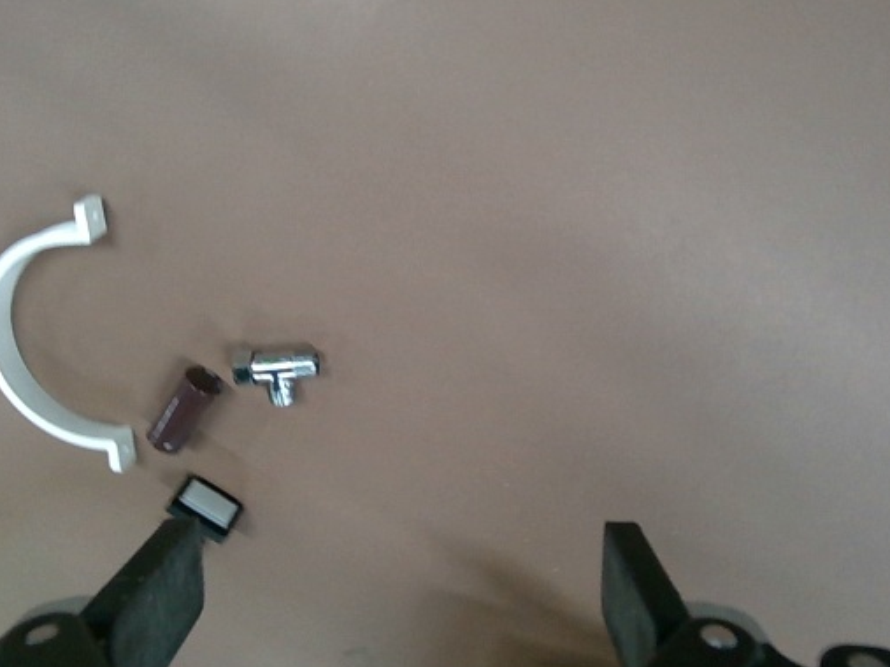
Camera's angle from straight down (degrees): 20
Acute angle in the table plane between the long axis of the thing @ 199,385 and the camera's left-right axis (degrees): 56
